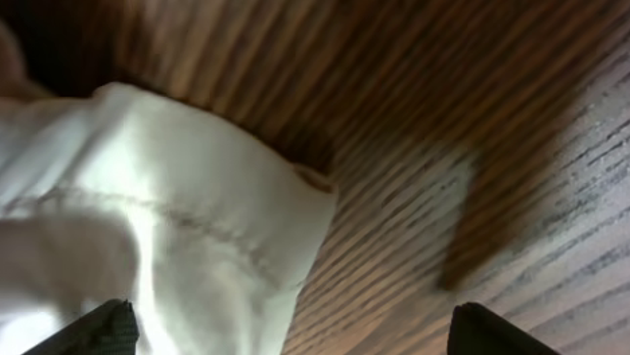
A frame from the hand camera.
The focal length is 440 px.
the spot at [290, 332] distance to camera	12.9 centimeters.
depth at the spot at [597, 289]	9.8 centimeters.
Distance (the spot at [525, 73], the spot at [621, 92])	1.5 centimeters.
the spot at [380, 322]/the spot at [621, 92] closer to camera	The spot at [621, 92].
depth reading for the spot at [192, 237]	9.8 centimeters.
